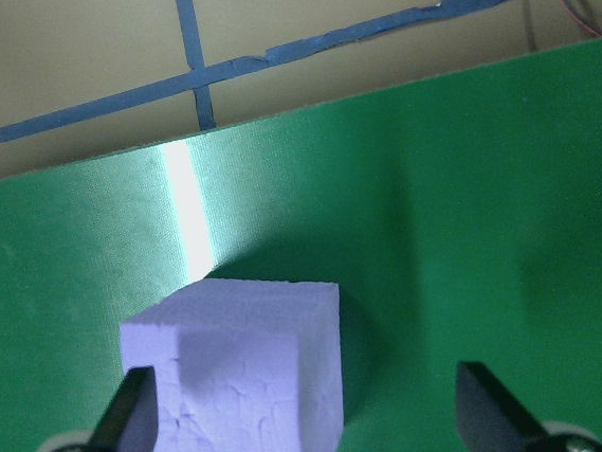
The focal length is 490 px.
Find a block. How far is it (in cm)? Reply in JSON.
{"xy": [243, 354], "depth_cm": 15.2}
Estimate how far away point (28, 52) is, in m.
0.31
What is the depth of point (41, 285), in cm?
23.5
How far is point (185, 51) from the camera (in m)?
0.27
